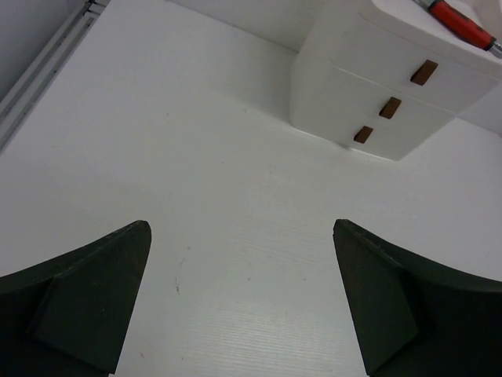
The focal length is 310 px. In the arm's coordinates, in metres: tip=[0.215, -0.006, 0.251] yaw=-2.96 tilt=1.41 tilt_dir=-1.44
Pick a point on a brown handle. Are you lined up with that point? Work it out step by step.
Brown handle: at (420, 76)
Where the gripper would land if it went straight down: (181, 309)
Gap right in the image ≈ 0.298 m
Gap up in the image ≈ 0.317 m
Image right, in the arm's axes = (cos(yaw), sin(yaw)) = (cos(-2.96), sin(-2.96)) = (-0.984, -0.181)
Image up, in the arm's axes = (-sin(yaw), cos(yaw)) = (0.181, -0.984)
Move = gap right × image right + gap up × image up = 0.298 × (-0.984, -0.181) + 0.317 × (0.181, -0.984) = (-0.236, -0.366) m
Target = tip + move = (0.215, -0.006) + (-0.236, -0.366) = (-0.021, -0.372) m
Length of the move = √((-0.236)² + (-0.366)²) = 0.435 m
Lined up (within 0.02 m)? 0.435 ≥ 0.02, so no
